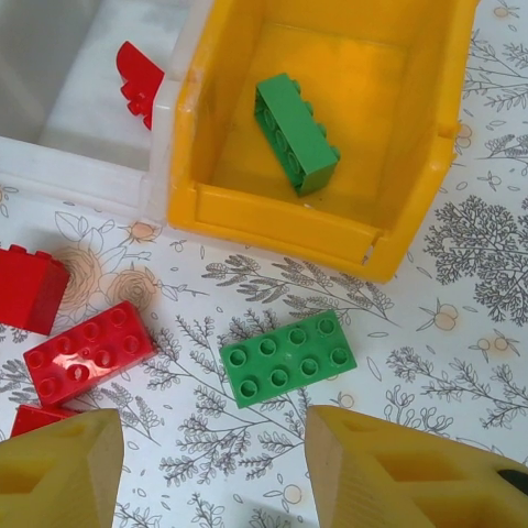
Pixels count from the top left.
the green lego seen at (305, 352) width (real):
3.0 cm.
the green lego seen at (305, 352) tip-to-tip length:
6.3 cm.
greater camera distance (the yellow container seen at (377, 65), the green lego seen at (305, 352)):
The yellow container.
